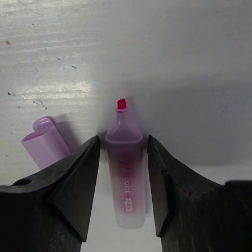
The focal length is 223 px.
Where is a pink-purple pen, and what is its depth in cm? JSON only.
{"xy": [125, 173], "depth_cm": 14.8}
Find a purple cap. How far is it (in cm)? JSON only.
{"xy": [46, 142], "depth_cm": 13.5}
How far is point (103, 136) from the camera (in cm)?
14.9
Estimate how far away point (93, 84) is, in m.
0.135
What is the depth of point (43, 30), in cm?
12.3
